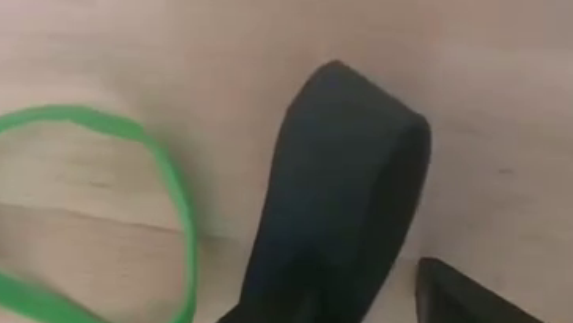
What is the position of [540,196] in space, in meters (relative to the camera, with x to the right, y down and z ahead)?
(0.048, 0.006, 0.093)

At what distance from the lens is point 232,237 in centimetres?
10.1

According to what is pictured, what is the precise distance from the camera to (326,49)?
9.1 cm

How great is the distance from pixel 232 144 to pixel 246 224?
16mm

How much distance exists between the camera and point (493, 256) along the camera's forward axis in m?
0.096

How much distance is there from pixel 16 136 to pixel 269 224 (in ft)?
0.172

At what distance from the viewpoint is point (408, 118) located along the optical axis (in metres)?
0.088

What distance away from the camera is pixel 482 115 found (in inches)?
3.57

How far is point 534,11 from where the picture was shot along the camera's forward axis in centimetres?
8.6

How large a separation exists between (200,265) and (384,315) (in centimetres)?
3.9

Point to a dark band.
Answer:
(340, 211)

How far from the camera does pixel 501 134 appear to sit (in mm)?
91

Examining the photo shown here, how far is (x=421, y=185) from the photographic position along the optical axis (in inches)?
3.65

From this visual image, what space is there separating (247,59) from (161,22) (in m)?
0.017

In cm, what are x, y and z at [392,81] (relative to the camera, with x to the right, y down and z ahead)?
(1.9, -1.4, 9.1)
